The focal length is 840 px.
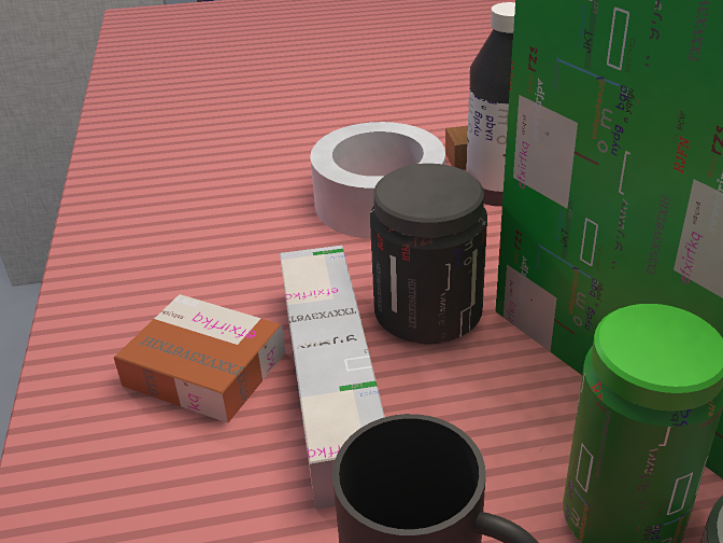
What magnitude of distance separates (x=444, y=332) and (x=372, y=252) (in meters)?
0.072

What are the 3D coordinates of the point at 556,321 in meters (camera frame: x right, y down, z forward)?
(0.128, 0.033, 0.546)

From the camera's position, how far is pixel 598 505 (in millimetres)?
413

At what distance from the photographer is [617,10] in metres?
0.410

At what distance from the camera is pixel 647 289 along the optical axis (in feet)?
1.527

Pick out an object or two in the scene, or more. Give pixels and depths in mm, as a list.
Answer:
- jar (428,252): 524 mm
- box (201,357): 539 mm

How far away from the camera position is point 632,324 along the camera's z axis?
0.390 meters

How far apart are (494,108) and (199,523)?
38.2 centimetres

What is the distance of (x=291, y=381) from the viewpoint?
0.556m

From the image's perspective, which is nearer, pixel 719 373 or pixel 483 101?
pixel 719 373

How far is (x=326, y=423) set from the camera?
0.470 meters

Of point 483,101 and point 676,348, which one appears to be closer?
point 676,348

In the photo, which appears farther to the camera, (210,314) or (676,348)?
(210,314)

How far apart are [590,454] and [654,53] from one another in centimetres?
19.7

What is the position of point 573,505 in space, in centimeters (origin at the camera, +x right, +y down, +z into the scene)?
(11.1, 12.2, 43.4)

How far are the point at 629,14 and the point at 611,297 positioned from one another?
0.167 metres

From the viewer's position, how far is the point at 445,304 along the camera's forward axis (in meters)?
0.551

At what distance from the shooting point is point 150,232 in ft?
2.313
